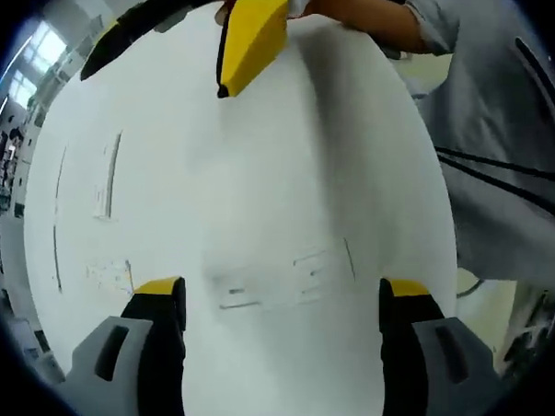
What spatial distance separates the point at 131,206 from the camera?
0.161m

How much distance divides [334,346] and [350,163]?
0.153 m

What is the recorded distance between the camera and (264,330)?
13.4 cm

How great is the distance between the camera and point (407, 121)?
149 mm

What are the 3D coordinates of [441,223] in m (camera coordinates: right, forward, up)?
(0.150, 0.132, -0.016)

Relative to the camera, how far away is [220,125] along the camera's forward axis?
16.3 cm

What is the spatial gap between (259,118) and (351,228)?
12.2 centimetres

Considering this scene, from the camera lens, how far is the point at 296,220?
14.5cm

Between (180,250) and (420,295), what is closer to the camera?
(420,295)

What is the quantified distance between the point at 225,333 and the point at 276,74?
9.85 inches

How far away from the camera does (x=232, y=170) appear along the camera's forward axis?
0.155m

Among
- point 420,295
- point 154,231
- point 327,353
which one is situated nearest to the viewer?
point 420,295

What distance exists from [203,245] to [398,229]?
0.159 metres

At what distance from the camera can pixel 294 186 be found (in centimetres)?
14.9

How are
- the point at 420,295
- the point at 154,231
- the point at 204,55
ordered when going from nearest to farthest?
the point at 420,295, the point at 154,231, the point at 204,55

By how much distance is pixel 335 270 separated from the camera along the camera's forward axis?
13.7cm

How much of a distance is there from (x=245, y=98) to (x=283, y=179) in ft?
0.302

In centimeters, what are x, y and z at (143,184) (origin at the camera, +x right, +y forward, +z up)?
(-13.6, 16.3, 2.2)

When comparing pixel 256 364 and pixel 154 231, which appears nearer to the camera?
pixel 256 364

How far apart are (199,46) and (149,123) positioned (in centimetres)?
14.2

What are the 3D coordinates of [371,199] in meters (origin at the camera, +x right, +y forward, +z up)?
(0.074, 0.142, 0.006)

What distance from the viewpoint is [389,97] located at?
154 millimetres

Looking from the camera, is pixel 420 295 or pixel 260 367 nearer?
pixel 420 295
